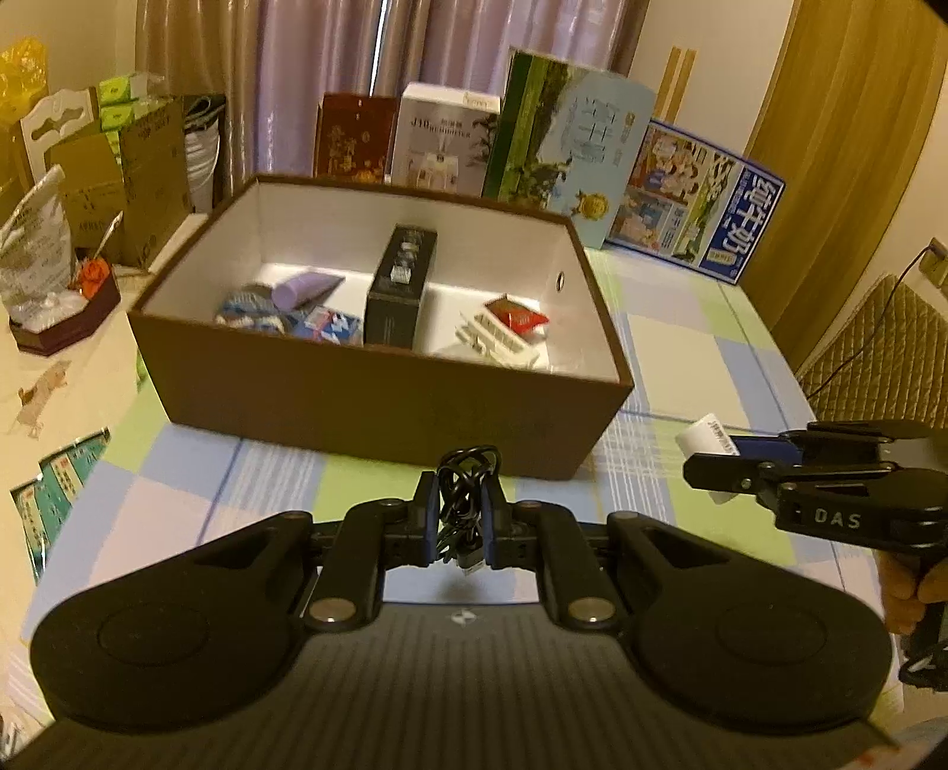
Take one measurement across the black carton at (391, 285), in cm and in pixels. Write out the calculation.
Physical size ≈ 4.3 cm
Opposite edges: (373, 281), (422, 292)
Apparent size = √((422 - 373)² + (292 - 281)²) = 50 px
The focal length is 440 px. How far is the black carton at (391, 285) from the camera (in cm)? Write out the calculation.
Depth = focal length × physical size / apparent size = 440 × 4.3 / 50 = 37.8 cm
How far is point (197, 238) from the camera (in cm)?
31.2
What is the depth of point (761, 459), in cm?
17.5
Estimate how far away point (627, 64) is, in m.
1.14
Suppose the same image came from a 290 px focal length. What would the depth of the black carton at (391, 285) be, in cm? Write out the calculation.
Depth = focal length × physical size / apparent size = 290 × 4.3 / 50 = 24.9 cm
